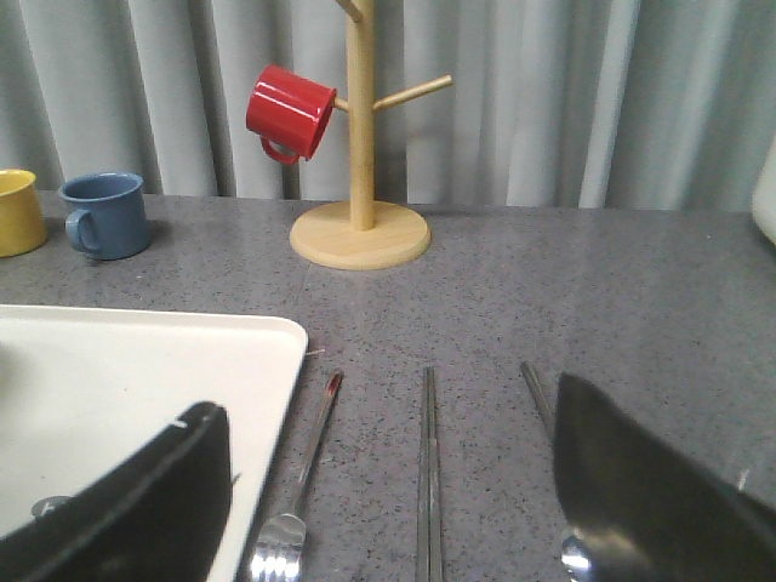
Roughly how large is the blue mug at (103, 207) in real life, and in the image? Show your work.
True size ≈ 9.0 cm
Opposite edges: (99, 173), (110, 258)
Size in pixels = √((110 - 99)² + (258 - 173)²) = 86 px
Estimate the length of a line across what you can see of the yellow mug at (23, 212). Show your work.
True size ≈ 8.4 cm
Opposite edges: (23, 170), (23, 252)
Size in pixels = 252 - 170 = 82 px
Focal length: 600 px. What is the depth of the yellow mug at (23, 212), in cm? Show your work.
Distance from the camera = focal length × true size / size in pixels = 600 × 8.4 / 82 = 61.5 cm
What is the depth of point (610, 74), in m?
0.630
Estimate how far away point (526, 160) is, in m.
0.681
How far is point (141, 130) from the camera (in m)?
0.725
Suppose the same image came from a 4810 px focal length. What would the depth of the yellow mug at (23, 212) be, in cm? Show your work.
Distance from the camera = focal length × true size / size in pixels = 4810 × 8.4 / 82 = 492.7 cm
